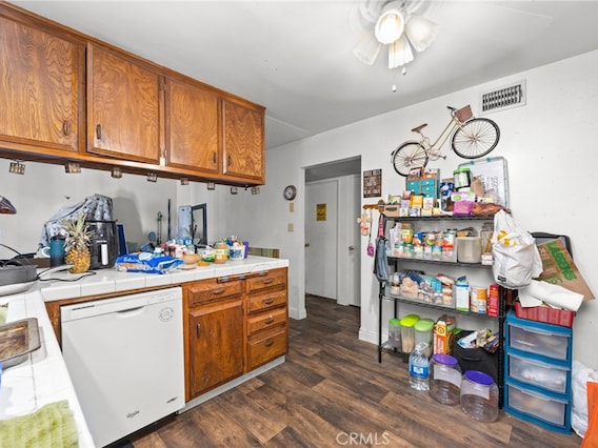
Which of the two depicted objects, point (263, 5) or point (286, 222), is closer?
point (263, 5)

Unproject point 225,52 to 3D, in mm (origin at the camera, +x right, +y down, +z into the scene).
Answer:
(-475, -1103, 1690)

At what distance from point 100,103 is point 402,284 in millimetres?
2573

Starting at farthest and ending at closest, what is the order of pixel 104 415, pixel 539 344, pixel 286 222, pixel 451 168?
pixel 286 222, pixel 451 168, pixel 539 344, pixel 104 415

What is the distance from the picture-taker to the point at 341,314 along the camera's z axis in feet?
11.9

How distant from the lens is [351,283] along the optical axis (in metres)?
4.08

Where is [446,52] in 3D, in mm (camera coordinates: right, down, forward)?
(921, -1080, 1731)

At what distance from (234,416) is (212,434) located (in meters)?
0.18

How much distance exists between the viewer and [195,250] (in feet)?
7.23

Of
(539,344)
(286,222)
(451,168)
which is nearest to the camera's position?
(539,344)

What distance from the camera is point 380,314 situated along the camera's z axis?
7.81 feet

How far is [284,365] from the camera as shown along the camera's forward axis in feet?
7.43

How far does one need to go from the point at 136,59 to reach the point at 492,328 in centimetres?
320

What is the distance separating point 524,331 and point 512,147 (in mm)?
1281

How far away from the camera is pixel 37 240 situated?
198 centimetres

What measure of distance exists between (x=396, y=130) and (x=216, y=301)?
2.21 metres

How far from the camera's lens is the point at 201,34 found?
153cm

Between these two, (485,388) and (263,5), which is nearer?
(263,5)

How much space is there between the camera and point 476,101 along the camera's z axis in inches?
86.3

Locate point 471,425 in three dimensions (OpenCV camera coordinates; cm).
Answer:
(101, 119, 164)

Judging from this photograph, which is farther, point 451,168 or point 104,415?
point 451,168

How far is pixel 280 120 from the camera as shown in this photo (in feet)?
9.19

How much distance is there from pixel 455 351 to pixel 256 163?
2.19 m
